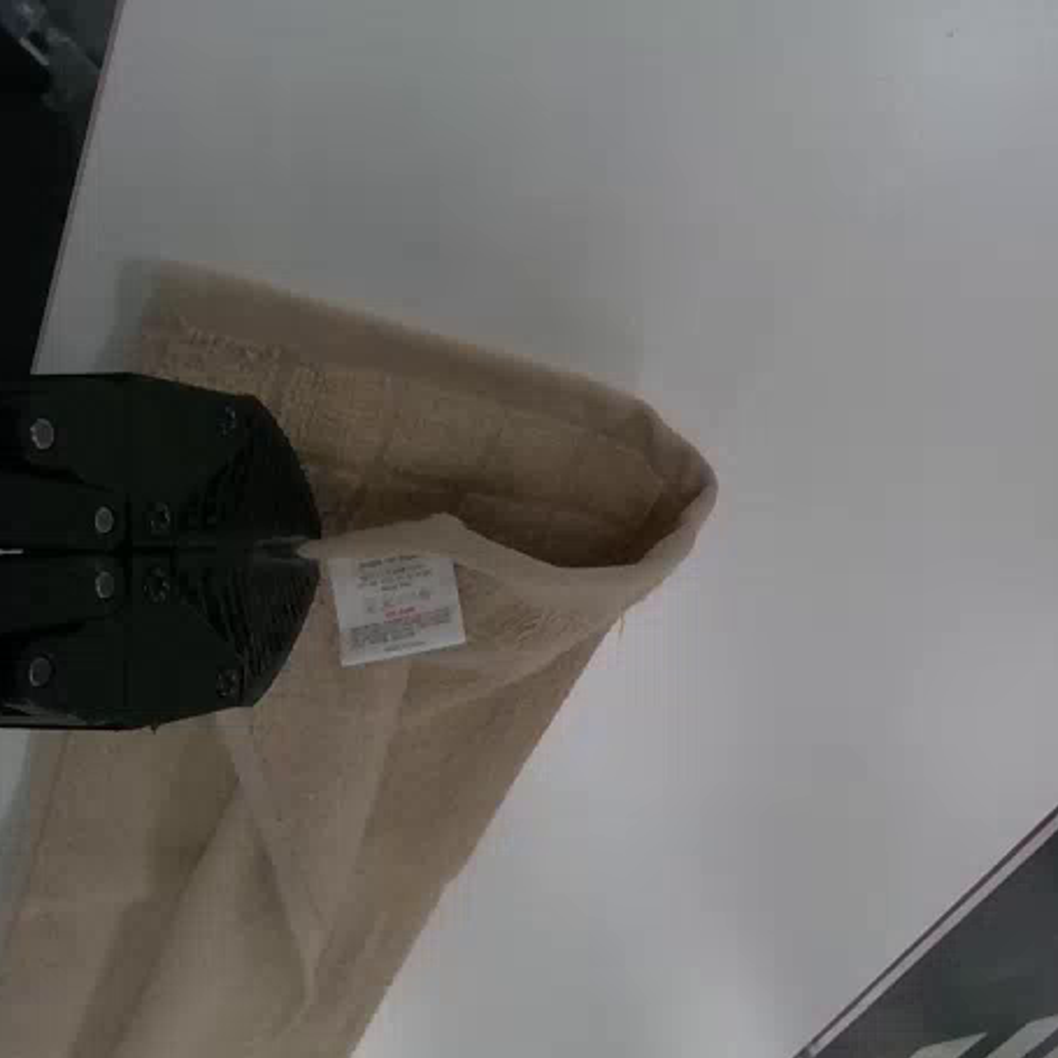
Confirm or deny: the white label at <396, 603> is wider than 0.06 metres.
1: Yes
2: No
2
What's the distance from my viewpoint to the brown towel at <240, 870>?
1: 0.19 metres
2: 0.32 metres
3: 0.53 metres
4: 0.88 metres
2
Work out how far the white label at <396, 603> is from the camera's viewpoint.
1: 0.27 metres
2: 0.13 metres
1
